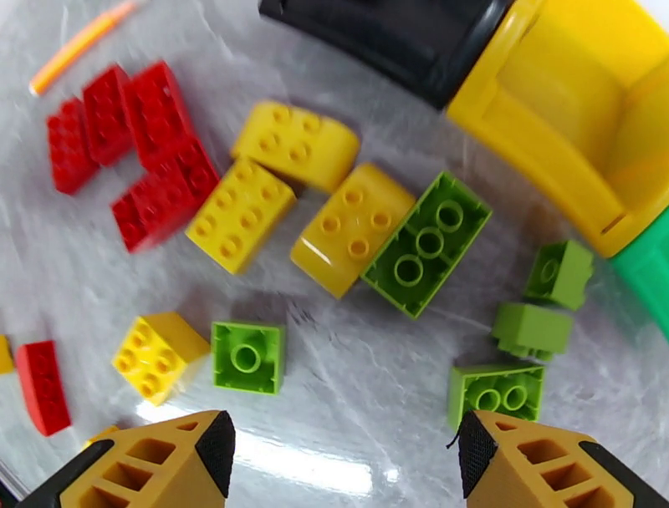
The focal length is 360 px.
Suppose a pointer is wrongly resting on the green lego @ <414, 263> instead of the square green brick @ <249, 352>. To fix it, should it slide left or right in the picture?
Left.
Which side, right or left, should the arm veer to deliberately nudge the yellow bin @ <565, 92>?
Right.
If the green lego @ <414, 263> were knocked directly away from the square green brick @ <249, 352>, would it slide toward the right or left edge of the picture?
Right.
